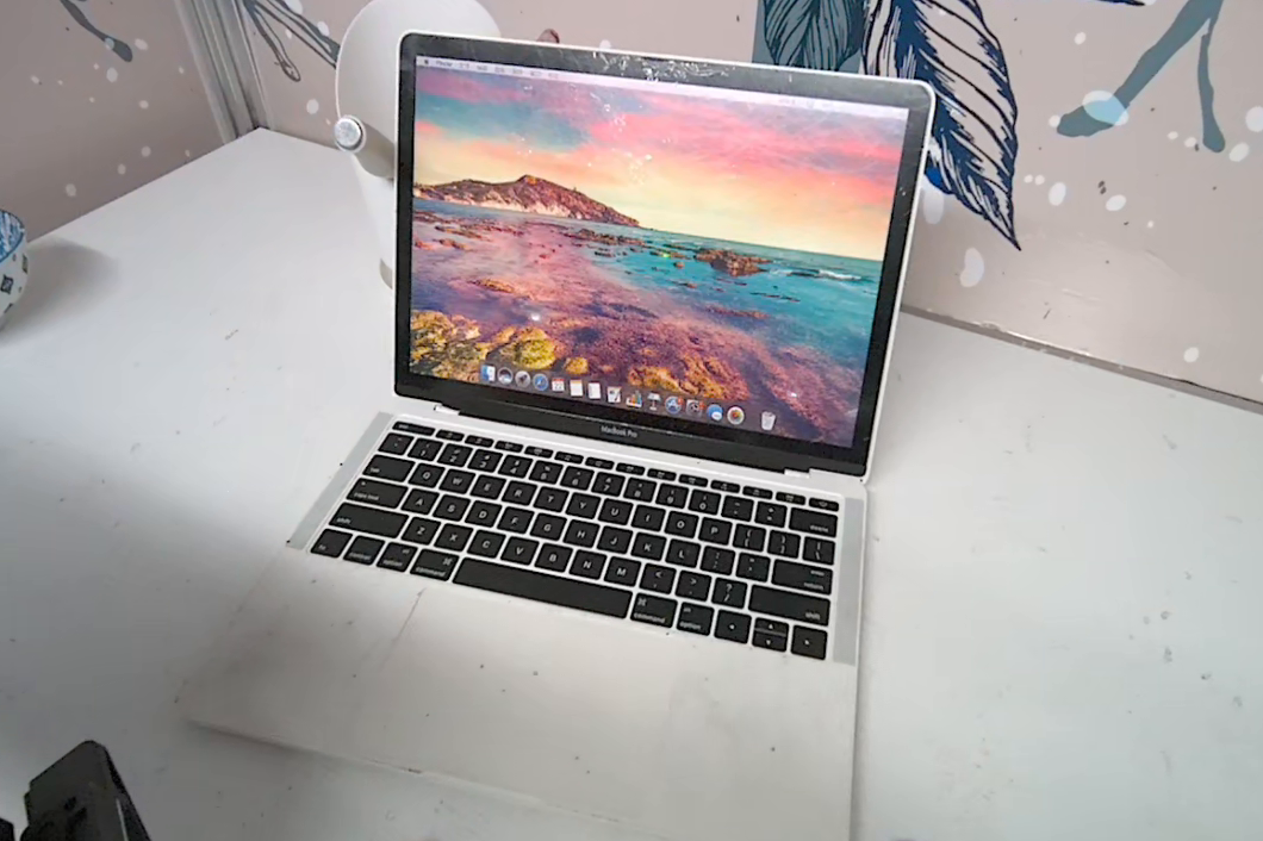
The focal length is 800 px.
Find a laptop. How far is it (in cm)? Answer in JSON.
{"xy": [559, 604], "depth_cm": 41.5}
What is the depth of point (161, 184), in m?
0.725
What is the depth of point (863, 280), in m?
0.439
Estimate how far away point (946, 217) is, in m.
0.612
